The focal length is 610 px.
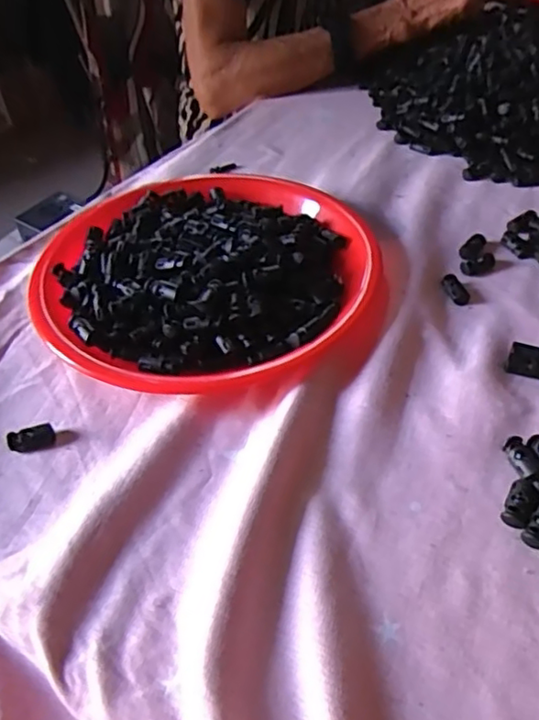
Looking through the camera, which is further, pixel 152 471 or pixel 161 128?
pixel 161 128

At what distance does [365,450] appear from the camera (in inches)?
14.51

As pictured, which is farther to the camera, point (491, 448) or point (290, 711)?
point (491, 448)

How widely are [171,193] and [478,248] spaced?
0.266 metres

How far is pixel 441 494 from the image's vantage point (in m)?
0.348

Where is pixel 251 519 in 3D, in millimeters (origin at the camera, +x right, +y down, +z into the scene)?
(-9, 86, 330)

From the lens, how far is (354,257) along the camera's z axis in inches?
18.63

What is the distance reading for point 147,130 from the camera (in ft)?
3.269

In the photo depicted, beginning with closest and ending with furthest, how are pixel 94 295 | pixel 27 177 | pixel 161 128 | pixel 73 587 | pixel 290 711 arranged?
1. pixel 290 711
2. pixel 73 587
3. pixel 94 295
4. pixel 161 128
5. pixel 27 177

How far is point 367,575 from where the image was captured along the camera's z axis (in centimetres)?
31.6

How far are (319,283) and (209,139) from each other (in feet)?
0.898

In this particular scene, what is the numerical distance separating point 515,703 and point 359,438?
0.523 feet

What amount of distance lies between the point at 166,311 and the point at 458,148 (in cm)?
35.0

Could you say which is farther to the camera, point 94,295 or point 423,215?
point 423,215

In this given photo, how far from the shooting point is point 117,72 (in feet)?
3.077

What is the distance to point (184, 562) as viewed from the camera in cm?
32.9

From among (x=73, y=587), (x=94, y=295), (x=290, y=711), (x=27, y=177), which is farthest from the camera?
(x=27, y=177)

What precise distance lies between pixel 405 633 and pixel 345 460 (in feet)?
0.340

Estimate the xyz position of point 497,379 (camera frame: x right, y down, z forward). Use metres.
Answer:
(0.149, 0.013, 0.395)

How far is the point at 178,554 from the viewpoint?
333 millimetres

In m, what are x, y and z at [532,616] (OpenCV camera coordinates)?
(0.130, 0.127, 0.296)

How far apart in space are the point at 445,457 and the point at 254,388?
0.424ft

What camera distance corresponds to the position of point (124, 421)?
401mm
